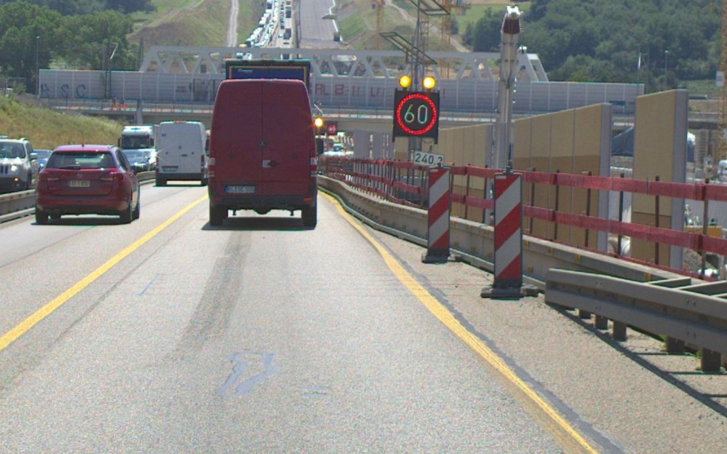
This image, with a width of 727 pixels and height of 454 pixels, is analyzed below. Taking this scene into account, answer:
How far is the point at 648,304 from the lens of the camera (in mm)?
16434

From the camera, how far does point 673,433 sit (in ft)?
38.7

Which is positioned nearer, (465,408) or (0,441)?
(0,441)

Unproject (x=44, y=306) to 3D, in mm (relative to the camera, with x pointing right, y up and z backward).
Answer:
(-2881, -715, -20269)

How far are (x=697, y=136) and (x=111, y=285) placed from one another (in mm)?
23111

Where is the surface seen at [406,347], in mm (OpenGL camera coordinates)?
(320, -879, -16586)

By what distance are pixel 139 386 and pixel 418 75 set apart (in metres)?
53.8

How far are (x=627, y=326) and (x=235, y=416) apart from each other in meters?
6.76

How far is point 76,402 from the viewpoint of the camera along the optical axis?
42.2ft

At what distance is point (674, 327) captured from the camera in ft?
49.1

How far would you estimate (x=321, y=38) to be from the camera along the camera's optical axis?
221ft

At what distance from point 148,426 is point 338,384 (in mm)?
2258

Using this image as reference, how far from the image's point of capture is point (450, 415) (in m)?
12.5

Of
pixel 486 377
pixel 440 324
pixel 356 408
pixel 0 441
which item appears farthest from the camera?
pixel 440 324

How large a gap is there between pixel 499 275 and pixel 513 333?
25.3 feet

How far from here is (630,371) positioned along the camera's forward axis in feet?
49.2

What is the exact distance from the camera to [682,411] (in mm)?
12778

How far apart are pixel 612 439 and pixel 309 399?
7.35ft

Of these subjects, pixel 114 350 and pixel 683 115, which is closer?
pixel 114 350

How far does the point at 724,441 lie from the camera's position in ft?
37.6

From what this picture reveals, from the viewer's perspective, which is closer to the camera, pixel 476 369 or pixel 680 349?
pixel 476 369

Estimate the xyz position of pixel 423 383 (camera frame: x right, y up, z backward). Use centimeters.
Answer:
(38, -98, -1419)

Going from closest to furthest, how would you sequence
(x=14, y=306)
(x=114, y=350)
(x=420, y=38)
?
(x=114, y=350)
(x=14, y=306)
(x=420, y=38)
